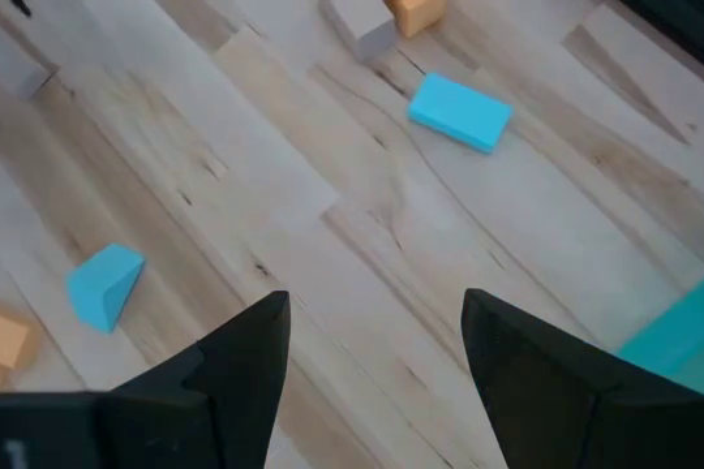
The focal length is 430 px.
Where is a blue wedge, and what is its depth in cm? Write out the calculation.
Pixel: (107, 283)
Edges: (82, 321), (118, 244)
Span in pixels = √((118 − 82)² + (321 − 244)²) = 85 px
Actual span ≈ 5.7 cm
Distance = focal length × actual span ÷ span in pixels = 430 × 5.7 ÷ 85 = 28.8 cm
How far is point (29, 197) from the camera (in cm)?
32.2
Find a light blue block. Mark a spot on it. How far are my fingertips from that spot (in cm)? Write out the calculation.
Where the fingertips would meet: at (378, 309), depth ≈ 10.9 cm
Light blue block: at (459, 110), depth ≈ 27.3 cm
Forward = object depth − fingertip depth = 27.3 − 10.9 = 16.4 cm
Right of the fingertips ≈ 6.8 cm
Down from the fingertips ≈ -10.1 cm
Distance = √(forward² + right² + down²) = √(16.4² + 6.8² + (-10.1)²) = 20.4 cm
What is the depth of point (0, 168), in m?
0.33
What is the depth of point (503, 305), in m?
0.10
